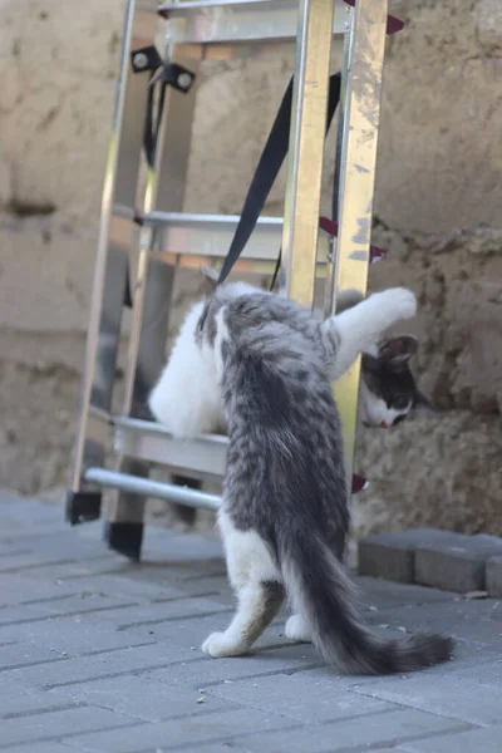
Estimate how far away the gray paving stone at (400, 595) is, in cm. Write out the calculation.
Opposite edges: (355, 583), (457, 600)
Actual size: about 30.7 cm
Size in pixels = sqrt((457 - 355)^2 + (600 - 583)^2) = 103 px
Focal length: about 1220 px
Distance from the camera = focal length * actual size / size in pixels = 1220 * 30.7 / 103 = 363.6 cm
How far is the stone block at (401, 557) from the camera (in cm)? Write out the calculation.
Opposite edges: (360, 539), (454, 539)
Actual size: about 29.3 cm
Size in pixels = 454 - 360 = 94 px
Distance from the camera = focal length * actual size / size in pixels = 1220 * 29.3 / 94 = 380.3 cm
